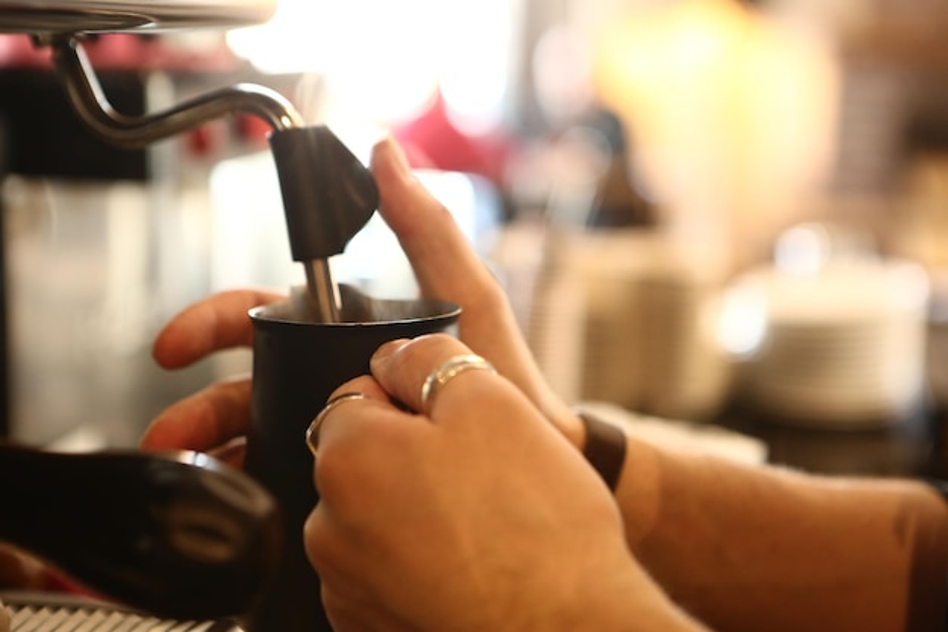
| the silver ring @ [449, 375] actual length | 2.1 centimetres |
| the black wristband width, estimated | 1.7 centimetres |
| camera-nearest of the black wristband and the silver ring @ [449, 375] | The silver ring |
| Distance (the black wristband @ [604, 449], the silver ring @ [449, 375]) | 18.5 centimetres |
